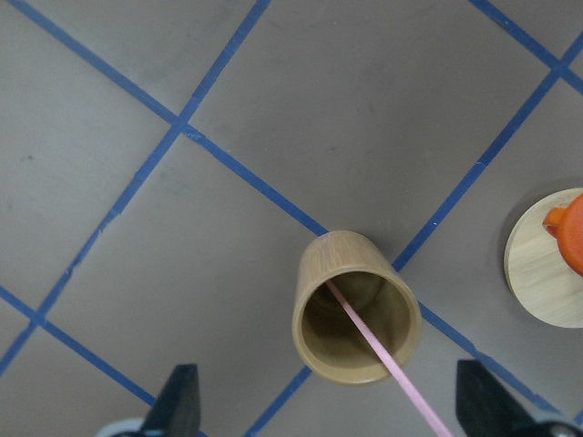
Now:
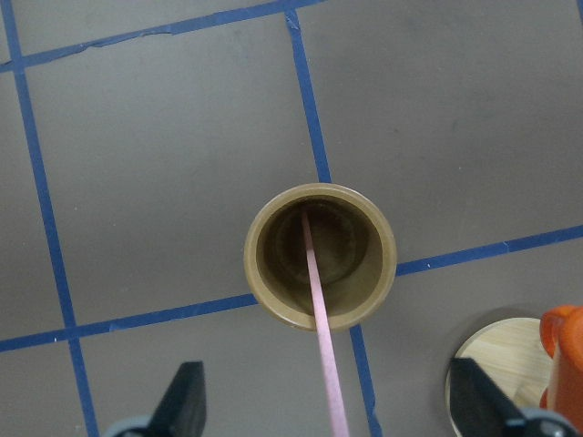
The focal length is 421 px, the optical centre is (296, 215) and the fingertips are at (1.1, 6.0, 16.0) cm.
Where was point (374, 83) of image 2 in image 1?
[288, 127]
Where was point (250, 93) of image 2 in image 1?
[209, 208]
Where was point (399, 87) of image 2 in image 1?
[309, 115]
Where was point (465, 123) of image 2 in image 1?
[378, 99]
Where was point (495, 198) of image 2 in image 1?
[444, 136]
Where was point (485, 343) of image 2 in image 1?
[519, 247]
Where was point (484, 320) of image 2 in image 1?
[506, 228]
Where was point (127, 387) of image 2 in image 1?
out of view
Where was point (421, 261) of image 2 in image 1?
[427, 225]
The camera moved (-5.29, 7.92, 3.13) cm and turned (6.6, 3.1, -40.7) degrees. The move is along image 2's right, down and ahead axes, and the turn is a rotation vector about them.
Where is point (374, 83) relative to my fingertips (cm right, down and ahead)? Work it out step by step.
Match in image 1: (288, 127)
Lens distortion: small
Corrected for the turn = (288, 127) rotated by (-6.6, -3.1, 40.7) degrees = (309, 181)
Disparity in y = 181 - 83 = 98 px
Pixels from centre = 181 - 215 = -34 px
Depth = (focal length * move down - pixels from centre * move ahead) / disparity = (421 * 7.92 - (-34) * 3.13) / 98 = (3334.32 - (-106.42)) / 98 = 3440.74 / 98 = 35.1 cm
Right of the camera = (x - centre x) * depth / focal length = (374 - 296) * 35.1 / 421 = 6.5 cm
Down from the camera = (y - centre y) * depth / focal length = (83 - 215) * 35.1 / 421 = -11.0 cm
Offset = (right, down, depth) - fingertips = (6.5, -11.0, 35.1) - (1.1, 6.0, 16.0) = (5.4, -17.0, 19.1) cm
Between the fingers? no
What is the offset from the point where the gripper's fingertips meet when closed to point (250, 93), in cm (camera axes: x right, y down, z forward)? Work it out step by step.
Match in image 1: (209, 208)
Lens distortion: small
Corrected for the turn = (209, 208) rotated by (-6.6, -3.1, 40.7) degrees = (197, 189)
Disparity in y = 189 - 93 = 96 px
Pixels from centre = 189 - 215 = -26 px
Depth = (focal length * move down - pixels from centre * move ahead) / disparity = (421 * 7.92 - (-26) * 3.13) / 96 = (3334.32 - (-81.38)) / 96 = 3415.7 / 96 = 35.6 cm
Right of the camera = (x - centre x) * depth / focal length = (250 - 296) * 35.6 / 421 = -3.9 cm
Down from the camera = (y - centre y) * depth / focal length = (93 - 215) * 35.6 / 421 = -10.3 cm
Offset = (right, down, depth) - fingertips = (-3.9, -10.3, 35.6) - (1.1, 6.0, 16.0) = (-5.0, -16.3, 19.6) cm
Between the fingers? no
